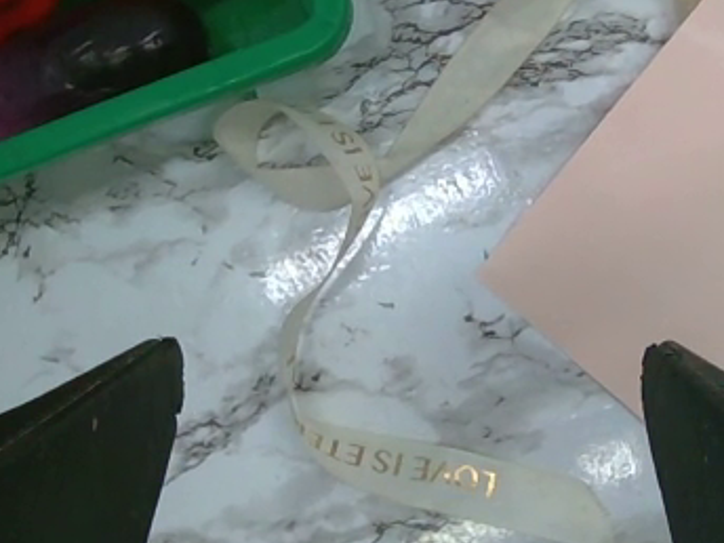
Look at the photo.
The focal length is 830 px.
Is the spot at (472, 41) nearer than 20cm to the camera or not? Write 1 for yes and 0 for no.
0
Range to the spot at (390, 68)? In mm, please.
328mm.
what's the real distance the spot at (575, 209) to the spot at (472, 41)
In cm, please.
7.8cm.
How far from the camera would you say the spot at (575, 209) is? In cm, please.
31.8cm.
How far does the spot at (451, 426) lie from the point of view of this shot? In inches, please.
13.0in.
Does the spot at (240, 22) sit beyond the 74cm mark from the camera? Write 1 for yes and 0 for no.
0
